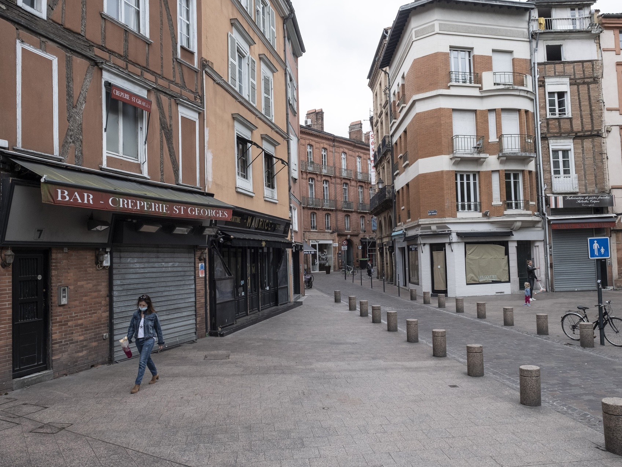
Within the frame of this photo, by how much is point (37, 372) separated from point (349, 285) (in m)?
26.7

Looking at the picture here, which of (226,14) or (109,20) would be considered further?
(226,14)

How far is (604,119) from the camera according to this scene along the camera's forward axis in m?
24.5

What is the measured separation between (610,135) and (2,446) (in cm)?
2762

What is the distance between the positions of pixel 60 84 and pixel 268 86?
442 inches

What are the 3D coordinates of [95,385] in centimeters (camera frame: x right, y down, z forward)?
(-340, 240, 793)

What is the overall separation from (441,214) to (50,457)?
21.0 m

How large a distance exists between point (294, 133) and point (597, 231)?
16.2 m

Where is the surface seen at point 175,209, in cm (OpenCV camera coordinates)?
(-267, -47, 981)

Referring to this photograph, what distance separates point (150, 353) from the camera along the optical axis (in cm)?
776

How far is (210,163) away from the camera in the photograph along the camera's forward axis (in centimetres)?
1335

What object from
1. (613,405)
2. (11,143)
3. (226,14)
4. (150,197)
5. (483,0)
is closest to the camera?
(613,405)

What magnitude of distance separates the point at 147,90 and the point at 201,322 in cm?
567

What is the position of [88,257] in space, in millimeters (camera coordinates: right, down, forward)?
(-4066, 434, 9182)

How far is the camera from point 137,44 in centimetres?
1069

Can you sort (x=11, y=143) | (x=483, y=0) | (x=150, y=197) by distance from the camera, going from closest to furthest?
(x=11, y=143)
(x=150, y=197)
(x=483, y=0)

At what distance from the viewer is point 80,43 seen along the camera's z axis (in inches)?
356

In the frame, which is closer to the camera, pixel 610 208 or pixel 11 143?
pixel 11 143

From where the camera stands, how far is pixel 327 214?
54.4m

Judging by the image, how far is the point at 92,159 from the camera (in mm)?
9333

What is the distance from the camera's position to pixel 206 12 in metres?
13.5

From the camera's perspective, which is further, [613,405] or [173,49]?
[173,49]

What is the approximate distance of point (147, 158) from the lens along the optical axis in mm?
10835
